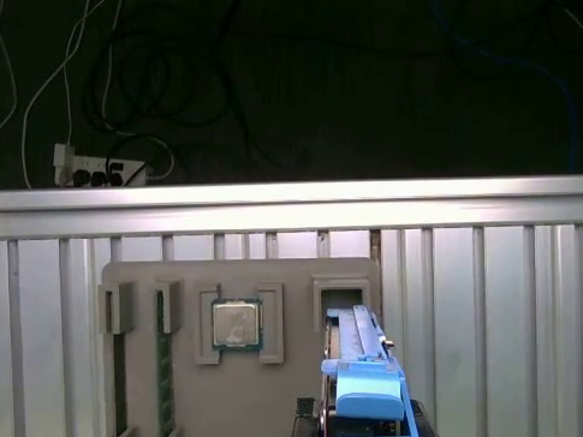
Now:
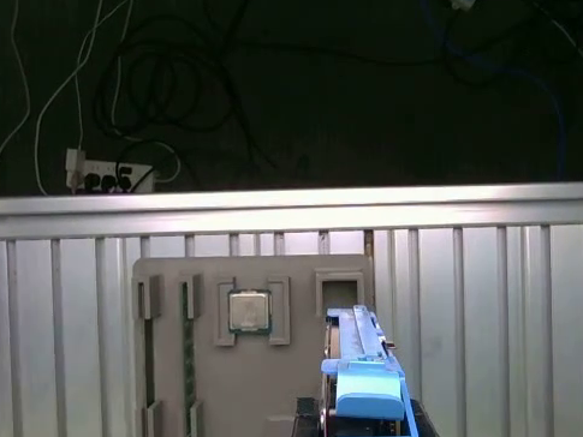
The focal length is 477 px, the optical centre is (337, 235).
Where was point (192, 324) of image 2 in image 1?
[170, 340]
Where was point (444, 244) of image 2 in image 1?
[462, 245]
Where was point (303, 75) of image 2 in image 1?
[303, 66]
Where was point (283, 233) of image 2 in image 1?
[275, 233]
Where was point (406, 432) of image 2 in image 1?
on the gripper
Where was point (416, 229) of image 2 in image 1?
[430, 229]
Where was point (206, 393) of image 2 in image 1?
[186, 419]
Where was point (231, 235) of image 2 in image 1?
[216, 236]
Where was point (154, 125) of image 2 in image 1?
[146, 119]
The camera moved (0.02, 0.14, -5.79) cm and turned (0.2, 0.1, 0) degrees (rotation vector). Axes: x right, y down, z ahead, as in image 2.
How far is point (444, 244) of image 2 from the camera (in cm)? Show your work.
In image 1: (462, 245)
Lens distortion: small
Corrected for the turn = (462, 245) rotated by (-0.2, -0.1, 0) degrees = (461, 247)
Parallax in x = 461 - 444 = 17 px
Pixels from centre = 461 - 337 = 124 px
Depth = (focal length * move right - pixels from centre * move ahead) / parallax = (477 * 0.02 - 124 * (-5.79)) / 17 = (9.54 - (-717.96)) / 17 = 727.5 / 17 = 42.8 cm
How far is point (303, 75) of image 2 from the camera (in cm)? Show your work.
In image 1: (303, 66)
Lens distortion: small
Corrected for the turn = (303, 66) rotated by (-0.2, -0.1, 0) degrees = (302, 68)
Parallax in y = 68 - 75 = -7 px, too small to triangulate
Depth ≈ 123.5 cm
